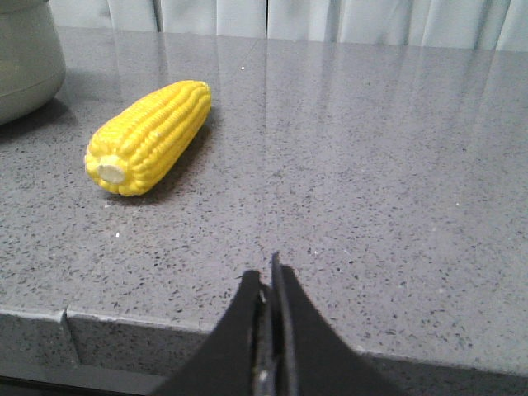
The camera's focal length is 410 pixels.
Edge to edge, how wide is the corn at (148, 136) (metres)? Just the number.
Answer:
0.048
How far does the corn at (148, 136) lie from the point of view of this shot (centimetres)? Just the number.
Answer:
26.1
